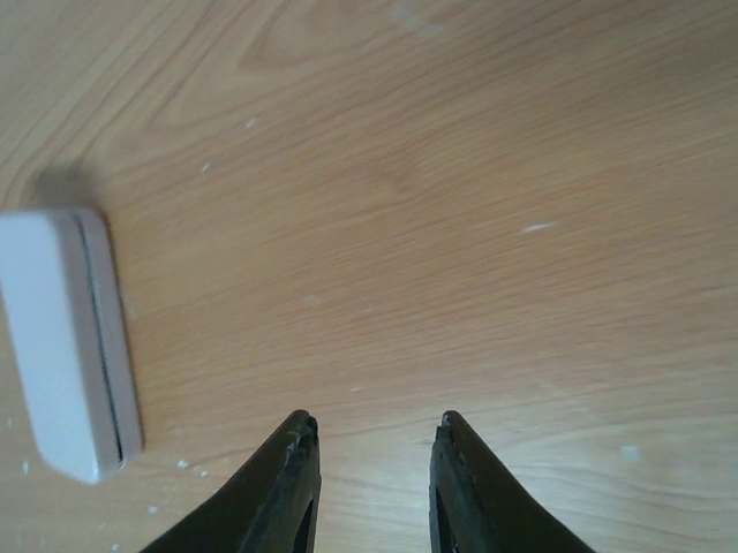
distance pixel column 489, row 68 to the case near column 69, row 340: 254 mm.
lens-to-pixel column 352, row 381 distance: 209 mm.
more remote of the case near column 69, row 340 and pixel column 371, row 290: The case near column 69, row 340.
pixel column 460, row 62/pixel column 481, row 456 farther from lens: Pixel column 460, row 62.
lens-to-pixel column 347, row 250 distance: 197 mm.
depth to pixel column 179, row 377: 262 mm.
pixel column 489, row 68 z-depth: 158 mm.
